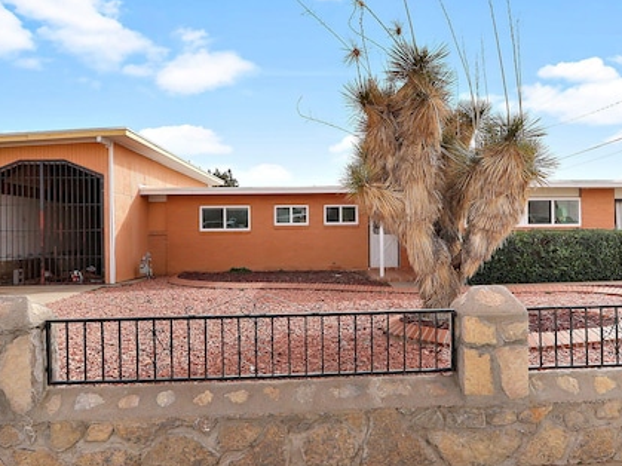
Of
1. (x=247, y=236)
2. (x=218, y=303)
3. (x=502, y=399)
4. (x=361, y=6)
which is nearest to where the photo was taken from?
(x=502, y=399)

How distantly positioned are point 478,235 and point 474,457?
112 inches

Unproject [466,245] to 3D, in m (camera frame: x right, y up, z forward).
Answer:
(1.81, -0.15, 5.67)

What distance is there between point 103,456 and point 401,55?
4.64 meters

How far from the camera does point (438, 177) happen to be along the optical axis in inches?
227

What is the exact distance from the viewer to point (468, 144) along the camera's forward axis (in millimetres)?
6237

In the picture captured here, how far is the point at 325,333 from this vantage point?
19.7 feet

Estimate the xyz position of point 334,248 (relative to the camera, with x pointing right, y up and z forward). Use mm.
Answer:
(736, -460, 14793)

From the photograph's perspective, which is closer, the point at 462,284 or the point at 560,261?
the point at 462,284

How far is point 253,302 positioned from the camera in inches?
371

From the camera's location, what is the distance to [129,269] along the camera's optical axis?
1390 centimetres

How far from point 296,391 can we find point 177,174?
52.4 feet

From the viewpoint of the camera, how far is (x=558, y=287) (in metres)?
10.5

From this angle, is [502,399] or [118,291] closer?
[502,399]

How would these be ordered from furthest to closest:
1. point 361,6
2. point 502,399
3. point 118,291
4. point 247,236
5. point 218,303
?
point 247,236 → point 118,291 → point 218,303 → point 361,6 → point 502,399

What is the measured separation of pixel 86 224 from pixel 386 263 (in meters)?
9.22

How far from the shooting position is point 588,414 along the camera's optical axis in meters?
3.28

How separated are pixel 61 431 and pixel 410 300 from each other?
7.06 meters

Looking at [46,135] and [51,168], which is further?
[51,168]

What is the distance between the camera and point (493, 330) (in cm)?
325

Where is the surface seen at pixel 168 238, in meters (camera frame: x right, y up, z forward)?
(-4.16, -0.15, 15.11)

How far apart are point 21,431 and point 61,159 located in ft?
36.0

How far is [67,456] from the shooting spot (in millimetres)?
3321
